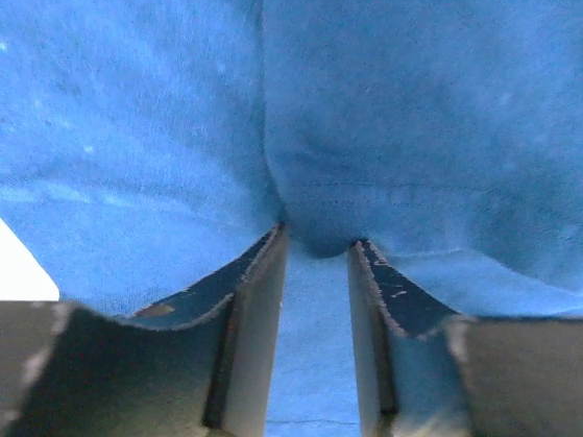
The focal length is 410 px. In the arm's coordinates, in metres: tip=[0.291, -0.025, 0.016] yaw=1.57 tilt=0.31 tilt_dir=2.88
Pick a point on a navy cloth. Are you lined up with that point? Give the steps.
Navy cloth: pixel (451, 100)
Going straight down, the gripper lands at: (315, 236)
Error right in the picture ≈ 0.042 m
Error up in the picture ≈ 0.052 m
Picture right, in the arm's axes = (cos(yaw), sin(yaw)) = (cos(1.57), sin(1.57)) = (0.001, 1.000)
Picture up, in the arm's axes = (-sin(yaw), cos(yaw)) = (-1.000, 0.001)
Move = error right × picture right + error up × picture up = 0.042 × (0.001, 1.000) + 0.052 × (-1.000, 0.001) = (-0.052, 0.042) m
Goal = tip + move = (0.291, -0.025) + (-0.052, 0.042) = (0.239, 0.017) m
Length of the move = √((-0.052)² + 0.042²) = 0.067 m
Lined up (within 0.02 m)? 0.067 ≥ 0.02, so no
